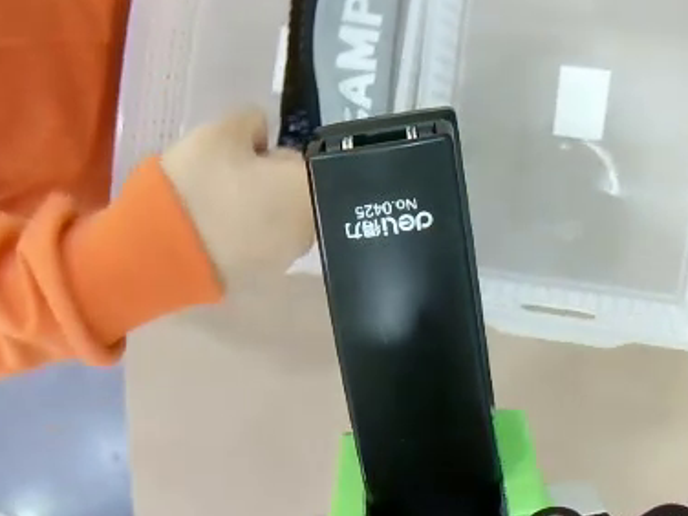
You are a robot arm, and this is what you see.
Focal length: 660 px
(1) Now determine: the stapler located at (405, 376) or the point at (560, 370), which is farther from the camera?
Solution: The point at (560, 370), by depth.
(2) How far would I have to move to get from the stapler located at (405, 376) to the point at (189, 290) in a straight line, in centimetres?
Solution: About 20.2 cm.
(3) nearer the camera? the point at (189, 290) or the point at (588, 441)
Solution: The point at (189, 290) is in front.
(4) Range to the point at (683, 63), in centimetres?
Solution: 41.1 cm or so.
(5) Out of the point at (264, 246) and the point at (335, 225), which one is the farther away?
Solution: My answer is the point at (264, 246).
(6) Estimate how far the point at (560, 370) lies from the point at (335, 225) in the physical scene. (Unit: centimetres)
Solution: About 40.8 cm, straight-line.
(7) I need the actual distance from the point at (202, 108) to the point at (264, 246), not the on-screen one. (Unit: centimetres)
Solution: I get 25.4 cm.
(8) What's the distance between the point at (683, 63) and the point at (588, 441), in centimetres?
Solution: Just about 29.8 cm.
